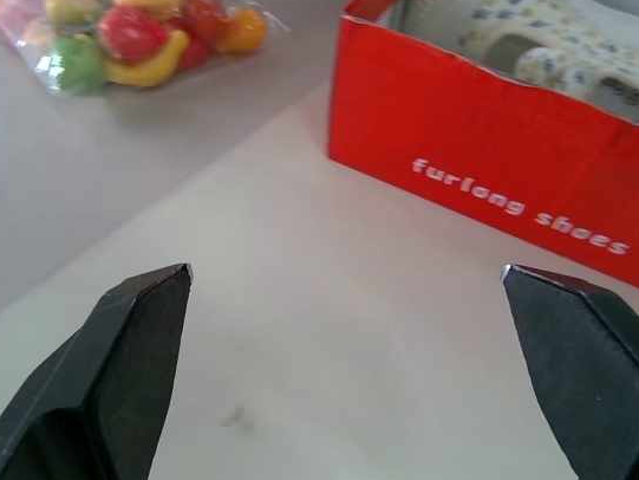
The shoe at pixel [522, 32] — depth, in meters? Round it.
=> The distance from the camera to the shoe at pixel [522, 32] is 0.24 meters.
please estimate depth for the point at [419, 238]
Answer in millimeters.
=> The camera is separated from the point at [419, 238] by 225 millimeters.
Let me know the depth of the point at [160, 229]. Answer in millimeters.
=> The estimated depth of the point at [160, 229] from the camera is 222 millimeters.
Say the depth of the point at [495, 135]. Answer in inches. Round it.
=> The camera sees the point at [495, 135] at a depth of 8 inches.
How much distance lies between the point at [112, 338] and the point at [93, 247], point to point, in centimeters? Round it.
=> Straight-line distance, the point at [112, 338] to the point at [93, 247]: 17 centimeters.
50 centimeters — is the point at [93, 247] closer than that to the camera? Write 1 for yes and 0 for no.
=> 1
